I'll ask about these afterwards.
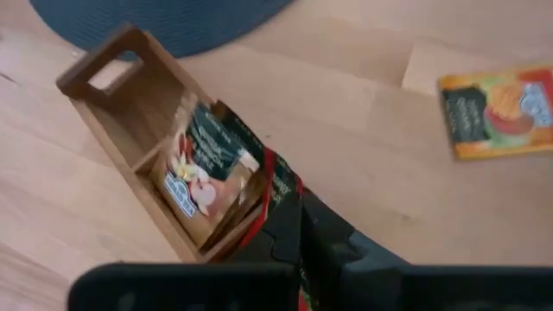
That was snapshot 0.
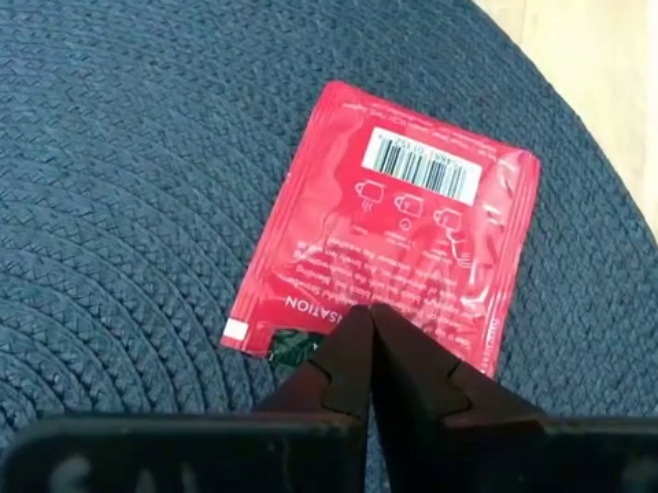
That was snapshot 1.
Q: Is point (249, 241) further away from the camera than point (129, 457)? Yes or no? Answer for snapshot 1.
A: Yes
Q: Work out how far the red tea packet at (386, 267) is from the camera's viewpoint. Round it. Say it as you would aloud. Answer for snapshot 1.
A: Ten centimetres
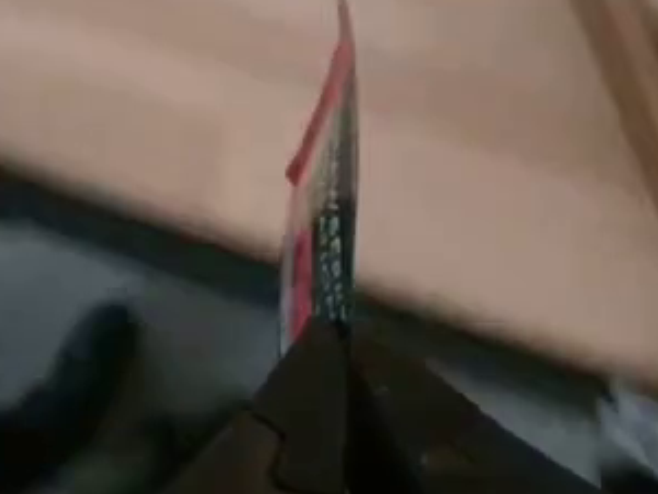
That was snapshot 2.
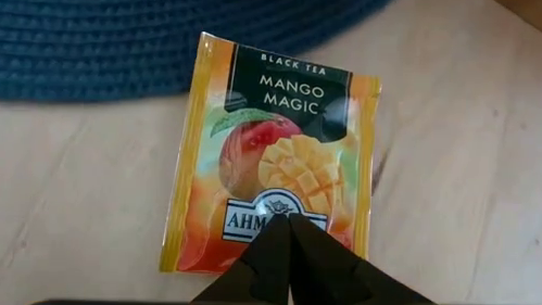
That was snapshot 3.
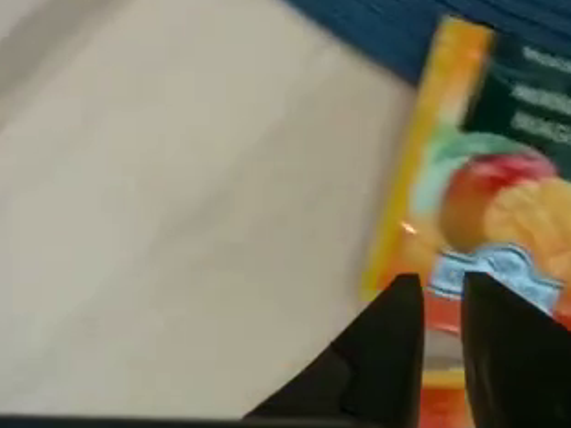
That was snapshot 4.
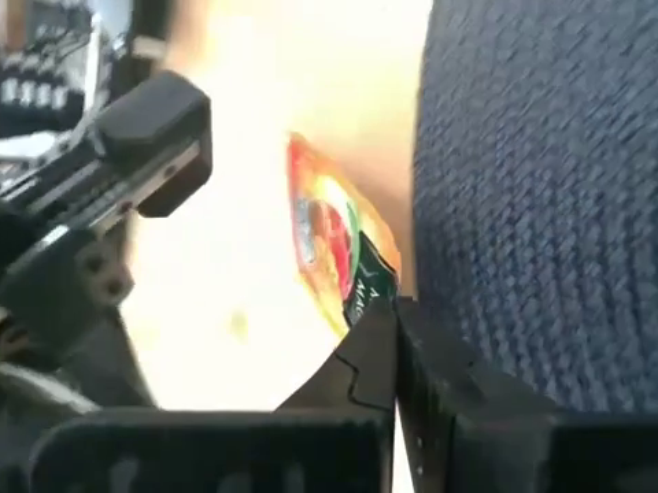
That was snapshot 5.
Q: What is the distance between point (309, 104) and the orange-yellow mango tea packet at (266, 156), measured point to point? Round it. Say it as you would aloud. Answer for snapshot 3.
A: Two centimetres
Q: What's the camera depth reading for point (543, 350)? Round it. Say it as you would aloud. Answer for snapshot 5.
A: Nine centimetres
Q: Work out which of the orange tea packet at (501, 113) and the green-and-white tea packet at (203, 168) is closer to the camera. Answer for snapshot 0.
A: The green-and-white tea packet
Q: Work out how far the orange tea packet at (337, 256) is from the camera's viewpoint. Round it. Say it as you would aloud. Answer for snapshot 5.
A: Fourteen centimetres
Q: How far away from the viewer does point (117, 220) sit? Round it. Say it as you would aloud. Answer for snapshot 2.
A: Thirty-one centimetres
